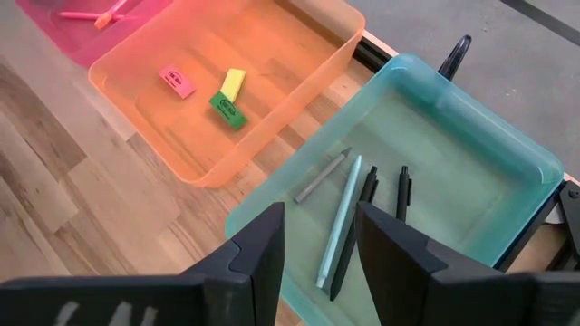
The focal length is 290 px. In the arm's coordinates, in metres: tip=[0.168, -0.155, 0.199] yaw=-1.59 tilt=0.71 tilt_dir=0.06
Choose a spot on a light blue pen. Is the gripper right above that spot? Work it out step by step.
Light blue pen: pixel (339, 231)
Spot straight below the gripper: (319, 249)
Gap right in the picture: about 0.022 m
Gap up in the picture: about 0.018 m
Picture right, in the arm's axes = (cos(yaw), sin(yaw)) = (cos(-1.59), sin(-1.59)) = (-0.019, -1.000)
Picture up, in the arm's axes = (-sin(yaw), cos(yaw)) = (1.000, -0.019)
Move = gap right * picture right + gap up * picture up = 0.022 * (-0.019, -1.000) + 0.018 * (1.000, -0.019) = (0.018, -0.022) m
Target = tip + move = (0.168, -0.155) + (0.018, -0.022) = (0.186, -0.177) m
Distance to move = sqrt(0.018^2 + (-0.022)^2) = 0.028 m
Lined up (within 0.02 m)? 0.028 >= 0.02, so no
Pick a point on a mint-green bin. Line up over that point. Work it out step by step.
Mint-green bin: pixel (411, 122)
Spot straight below the gripper: (319, 249)
Gap right in the picture: about 0.112 m
Gap up in the picture: about 0.143 m
Picture right, in the arm's axes = (cos(yaw), sin(yaw)) = (cos(-1.59), sin(-1.59)) = (-0.019, -1.000)
Picture up, in the arm's axes = (-sin(yaw), cos(yaw)) = (1.000, -0.019)
Move = gap right * picture right + gap up * picture up = 0.112 * (-0.019, -1.000) + 0.143 * (1.000, -0.019) = (0.141, -0.115) m
Target = tip + move = (0.168, -0.155) + (0.141, -0.115) = (0.309, -0.270) m
Distance to move = sqrt(0.141^2 + (-0.115)^2) = 0.182 m
Lined up before moving (within 0.02 m)? 0.182 >= 0.02, so no
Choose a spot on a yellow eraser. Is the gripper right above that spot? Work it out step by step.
Yellow eraser: pixel (234, 78)
Spot straight below the gripper: (319, 249)
Gap right in the picture: about -0.101 m
Gap up in the picture: about 0.205 m
Picture right, in the arm's axes = (cos(yaw), sin(yaw)) = (cos(-1.59), sin(-1.59)) = (-0.019, -1.000)
Picture up, in the arm's axes = (-sin(yaw), cos(yaw)) = (1.000, -0.019)
Move = gap right * picture right + gap up * picture up = -0.101 * (-0.019, -1.000) + 0.205 * (1.000, -0.019) = (0.207, 0.097) m
Target = tip + move = (0.168, -0.155) + (0.207, 0.097) = (0.375, -0.058) m
Distance to move = sqrt(0.207^2 + 0.097^2) = 0.229 m
Lined up (within 0.02 m)? 0.229 >= 0.02, so no
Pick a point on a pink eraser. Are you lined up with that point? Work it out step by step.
Pink eraser: pixel (169, 73)
Spot straight below the gripper: (319, 249)
Gap right in the picture: about -0.185 m
Gap up in the picture: about 0.214 m
Picture right, in the arm's axes = (cos(yaw), sin(yaw)) = (cos(-1.59), sin(-1.59)) = (-0.019, -1.000)
Picture up, in the arm's axes = (-sin(yaw), cos(yaw)) = (1.000, -0.019)
Move = gap right * picture right + gap up * picture up = -0.185 * (-0.019, -1.000) + 0.214 * (1.000, -0.019) = (0.218, 0.181) m
Target = tip + move = (0.168, -0.155) + (0.218, 0.181) = (0.386, 0.026) m
Distance to move = sqrt(0.218^2 + 0.181^2) = 0.283 m
Lined up (within 0.02 m)? 0.283 >= 0.02, so no
